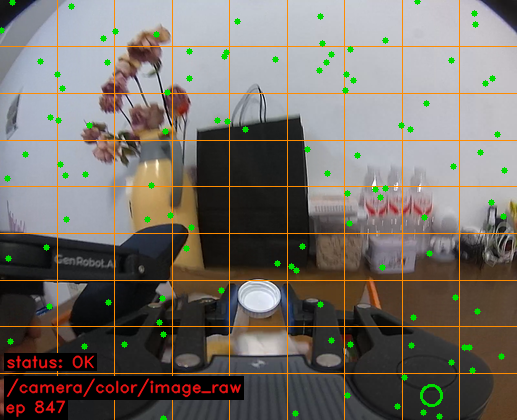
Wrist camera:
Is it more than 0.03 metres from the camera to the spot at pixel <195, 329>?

Yes

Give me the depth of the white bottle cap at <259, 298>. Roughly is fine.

0.12 metres

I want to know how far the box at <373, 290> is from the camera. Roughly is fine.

0.25 metres

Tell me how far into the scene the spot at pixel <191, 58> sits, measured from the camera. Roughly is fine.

0.57 metres

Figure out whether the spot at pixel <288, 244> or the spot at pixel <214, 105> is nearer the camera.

The spot at pixel <288, 244>

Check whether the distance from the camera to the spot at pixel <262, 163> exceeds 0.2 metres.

Yes

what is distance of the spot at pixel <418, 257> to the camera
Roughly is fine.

0.51 metres

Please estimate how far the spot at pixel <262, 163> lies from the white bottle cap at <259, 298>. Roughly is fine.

0.42 metres

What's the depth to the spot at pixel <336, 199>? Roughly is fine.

0.48 metres

